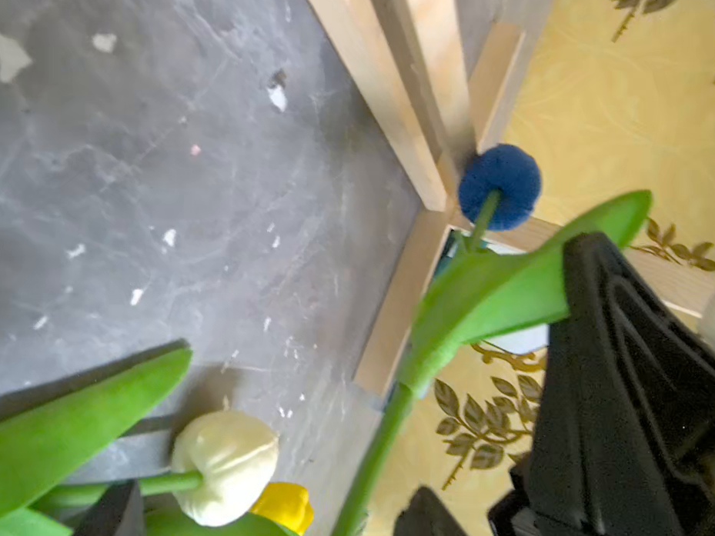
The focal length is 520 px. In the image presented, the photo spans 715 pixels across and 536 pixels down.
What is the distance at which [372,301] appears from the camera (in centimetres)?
36.5

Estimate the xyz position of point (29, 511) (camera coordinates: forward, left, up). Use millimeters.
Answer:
(114, 77, -54)

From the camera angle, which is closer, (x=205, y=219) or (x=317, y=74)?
(x=205, y=219)

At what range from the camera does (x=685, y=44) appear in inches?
26.44

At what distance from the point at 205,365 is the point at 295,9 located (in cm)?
11.8

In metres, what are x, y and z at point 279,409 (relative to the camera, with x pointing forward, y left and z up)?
(0.270, 0.042, -0.068)

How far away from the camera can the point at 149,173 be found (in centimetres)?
12.1

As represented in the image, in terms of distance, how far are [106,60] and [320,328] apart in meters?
0.204

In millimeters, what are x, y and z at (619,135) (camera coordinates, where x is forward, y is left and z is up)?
(679, -305, 152)

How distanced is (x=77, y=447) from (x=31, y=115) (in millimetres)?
75

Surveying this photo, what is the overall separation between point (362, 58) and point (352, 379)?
0.254 metres

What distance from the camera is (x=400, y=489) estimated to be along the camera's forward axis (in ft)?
2.305

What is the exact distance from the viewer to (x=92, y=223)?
11.0 cm

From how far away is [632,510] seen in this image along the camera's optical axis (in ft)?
0.482

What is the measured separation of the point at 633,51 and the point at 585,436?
0.664 metres

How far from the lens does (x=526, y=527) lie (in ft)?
0.591

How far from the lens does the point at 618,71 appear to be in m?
0.686

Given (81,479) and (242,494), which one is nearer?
(81,479)

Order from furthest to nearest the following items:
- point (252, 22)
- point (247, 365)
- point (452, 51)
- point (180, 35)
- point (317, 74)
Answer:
1. point (247, 365)
2. point (317, 74)
3. point (452, 51)
4. point (252, 22)
5. point (180, 35)

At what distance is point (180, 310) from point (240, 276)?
0.104 feet

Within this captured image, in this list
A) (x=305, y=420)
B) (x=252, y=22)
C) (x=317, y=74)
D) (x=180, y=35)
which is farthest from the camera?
(x=305, y=420)

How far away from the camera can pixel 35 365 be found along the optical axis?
0.109 metres

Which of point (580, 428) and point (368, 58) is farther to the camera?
point (368, 58)
